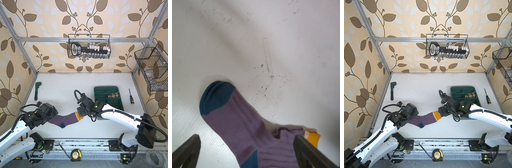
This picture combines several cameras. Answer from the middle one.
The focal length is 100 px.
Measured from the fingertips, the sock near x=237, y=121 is 9.7 cm away.
